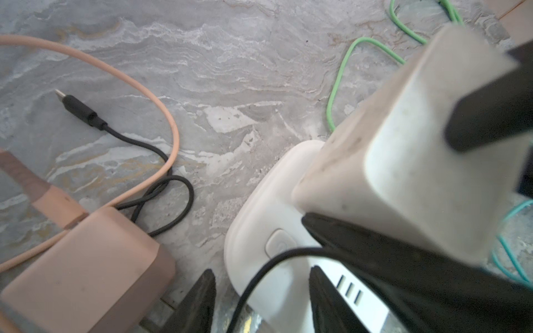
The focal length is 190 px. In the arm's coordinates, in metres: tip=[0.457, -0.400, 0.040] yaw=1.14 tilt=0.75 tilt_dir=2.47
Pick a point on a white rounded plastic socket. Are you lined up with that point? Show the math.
White rounded plastic socket: at (267, 229)
Where the gripper would land if it went straight down: (260, 278)
Offset right in the image ≈ 0.003 m
Offset up in the image ≈ 0.021 m
Image right, in the arm's axes = (cos(yaw), sin(yaw)) = (cos(1.14), sin(1.14)) = (0.418, 0.909)
Image up, in the arm's axes = (-sin(yaw), cos(yaw)) = (-0.909, 0.418)
Move = offset right × image right + offset up × image up = 0.003 × (0.418, 0.909) + 0.021 × (-0.909, 0.418) = (-0.018, 0.012) m
Target = tip + move = (0.457, -0.400) + (-0.018, 0.012) = (0.439, -0.388) m
Length of the move = √((-0.018)² + 0.012²) = 0.022 m
Lined up (within 0.02 m)? 0.022 ≥ 0.02, so no
